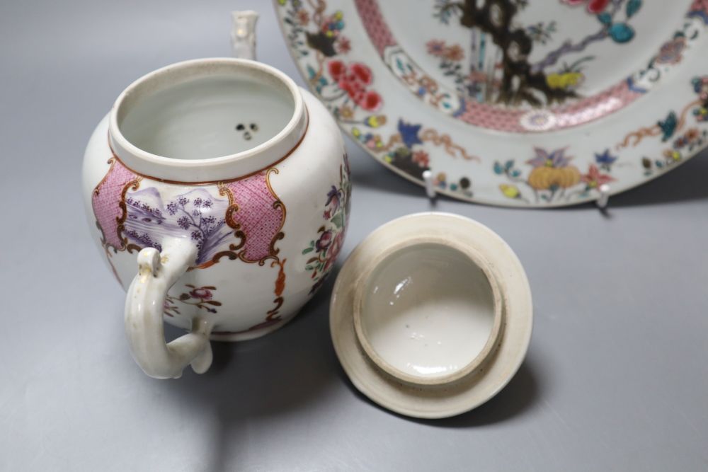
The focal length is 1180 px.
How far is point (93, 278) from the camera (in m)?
0.649
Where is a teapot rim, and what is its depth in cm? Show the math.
Position in the image: (210, 163)
Endpoints: (108, 134), (308, 118)
Size in the image = √((308 − 108)² + (134 − 118)²) = 201 px
Physical size ≈ 8.7 cm
Depth = focal length × physical size ÷ size in the image = 1180 × 8.7 ÷ 201 = 51.1 cm
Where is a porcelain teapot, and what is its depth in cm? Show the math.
Position in the image: (213, 202)
Endpoints: (179, 375), (250, 13)
Size in the image = √((250 − 179)² + (375 − 13)²) = 369 px
Physical size ≈ 16.4 cm
Depth = focal length × physical size ÷ size in the image = 1180 × 16.4 ÷ 369 = 52.4 cm
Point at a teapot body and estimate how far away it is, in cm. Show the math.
Position in the image: (229, 226)
Endpoints: (90, 228), (345, 224)
Size in the image = √((345 − 90)² + (228 − 224)²) = 255 px
Physical size ≈ 11.2 cm
Depth = focal length × physical size ÷ size in the image = 1180 × 11.2 ÷ 255 = 51.8 cm
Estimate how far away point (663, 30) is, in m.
0.656
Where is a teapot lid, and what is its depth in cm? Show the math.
Position in the image: (432, 315)
Endpoints: (381, 405), (481, 225)
Size in the image = √((481 − 381)² + (405 − 225)²) = 206 px
Physical size ≈ 9.9 cm
Depth = focal length × physical size ÷ size in the image = 1180 × 9.9 ÷ 206 = 56.7 cm
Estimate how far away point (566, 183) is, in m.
0.666
